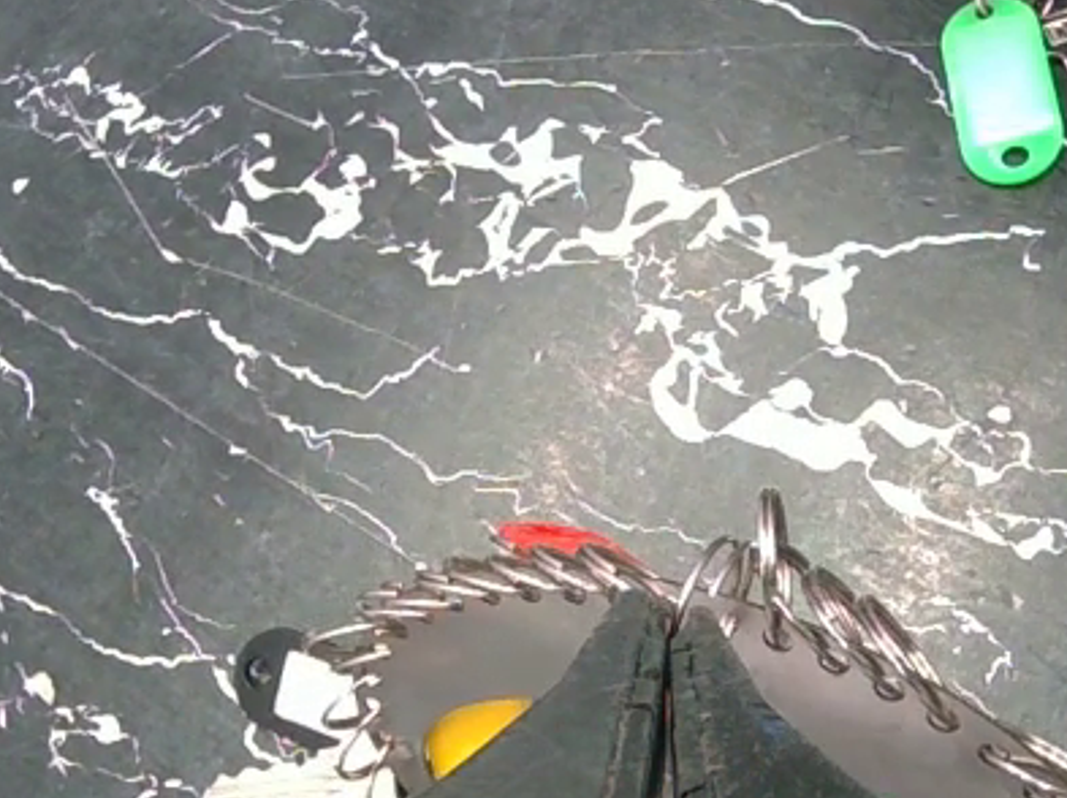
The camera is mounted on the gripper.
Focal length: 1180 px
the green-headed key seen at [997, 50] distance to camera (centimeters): 26.3
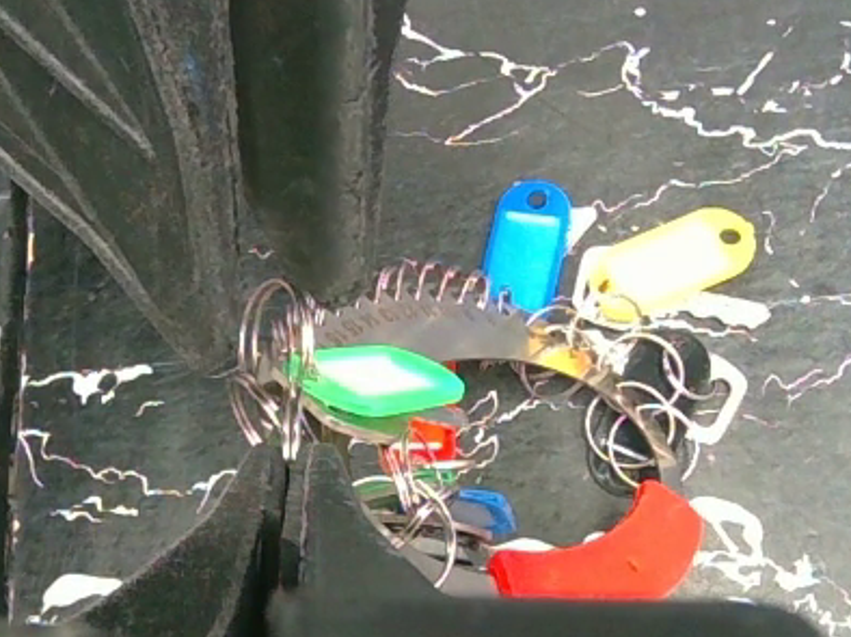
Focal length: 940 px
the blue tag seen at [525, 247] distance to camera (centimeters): 27.1
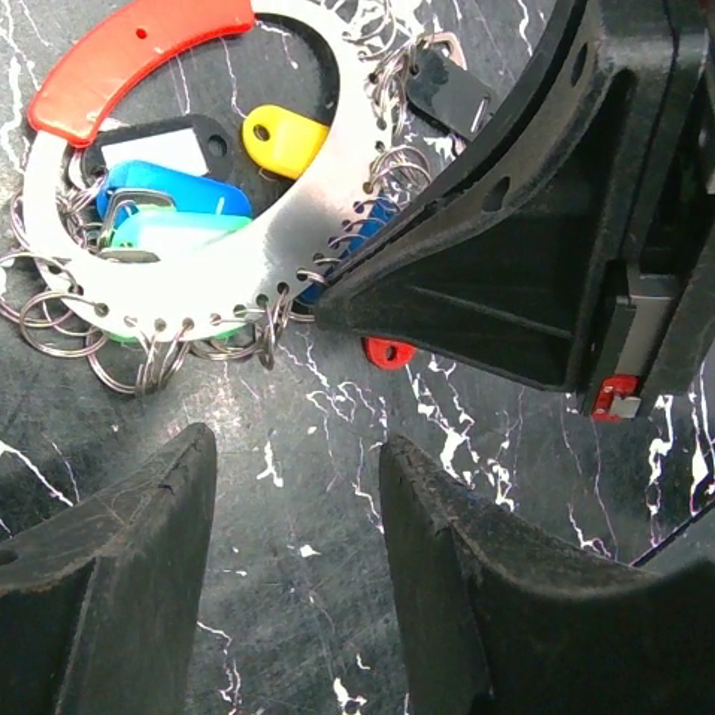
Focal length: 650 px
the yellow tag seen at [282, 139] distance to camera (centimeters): 20.3
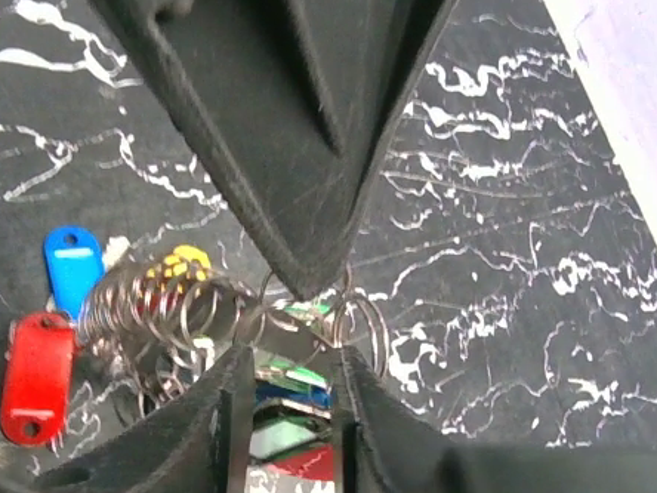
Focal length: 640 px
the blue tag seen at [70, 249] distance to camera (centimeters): 26.4
